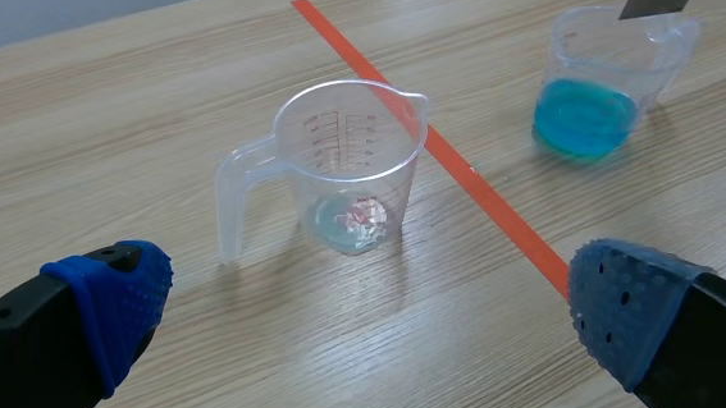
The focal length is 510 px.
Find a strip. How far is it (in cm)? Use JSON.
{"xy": [489, 200], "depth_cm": 38.1}
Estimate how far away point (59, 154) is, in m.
0.429
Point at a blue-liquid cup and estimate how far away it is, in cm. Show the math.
Position in the image: (575, 123)
Opposite edges: (547, 68), (658, 93)
Apparent size = √((658 − 547)² + (93 − 68)²) = 114 px
Physical size ≈ 8.0 cm
Depth = focal length × physical size / apparent size = 510 × 8.0 / 114 = 35.8 cm
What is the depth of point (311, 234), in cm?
35.7
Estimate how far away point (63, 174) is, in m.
0.413
